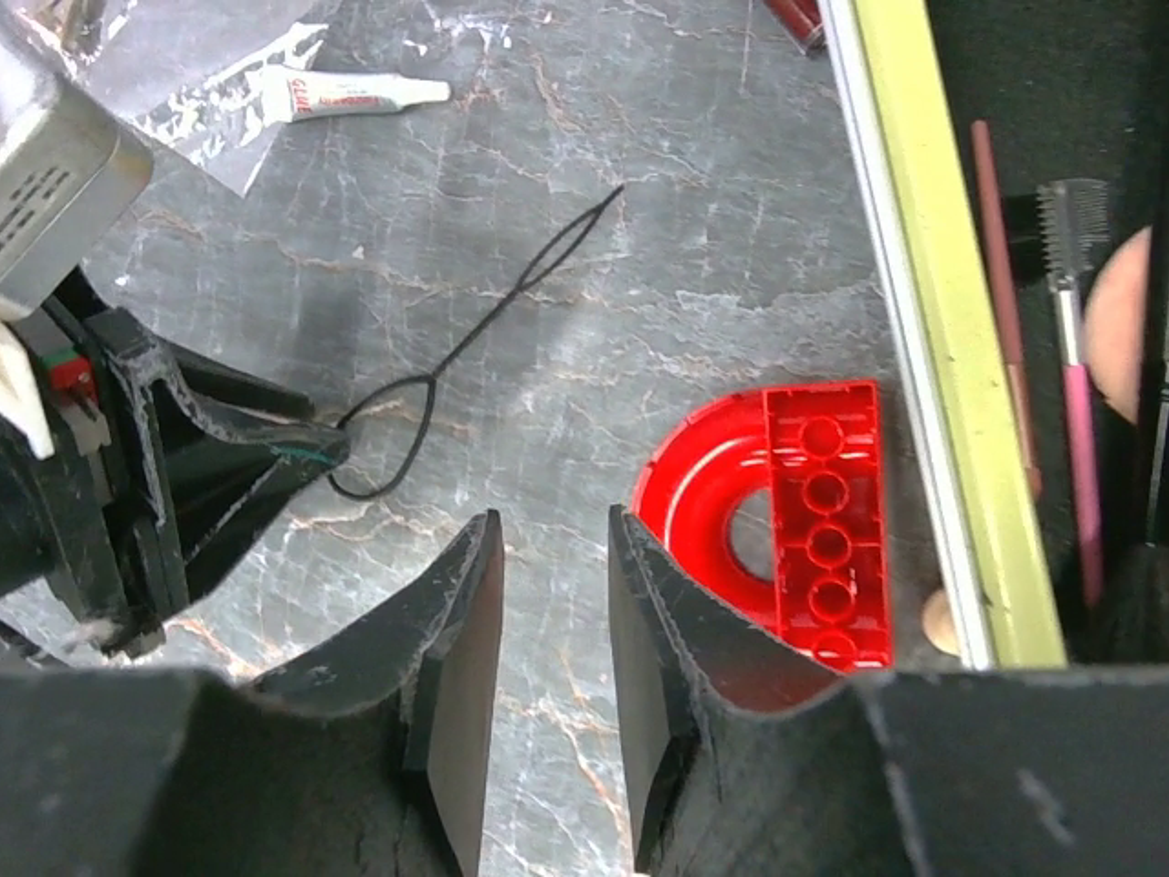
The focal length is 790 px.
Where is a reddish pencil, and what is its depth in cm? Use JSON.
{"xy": [994, 229], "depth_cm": 21.5}
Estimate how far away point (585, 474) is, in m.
0.271
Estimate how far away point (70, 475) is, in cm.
16.8
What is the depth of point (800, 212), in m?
0.248
